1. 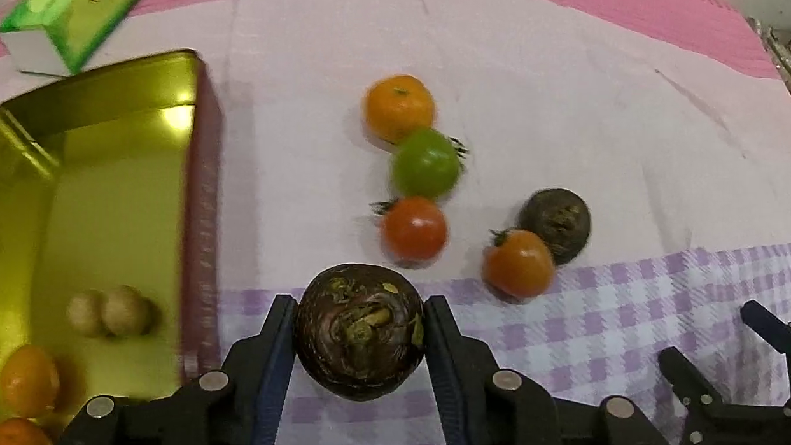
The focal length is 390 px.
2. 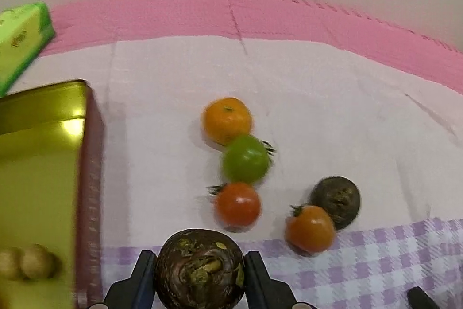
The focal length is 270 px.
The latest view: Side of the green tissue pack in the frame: left.
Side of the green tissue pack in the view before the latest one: left.
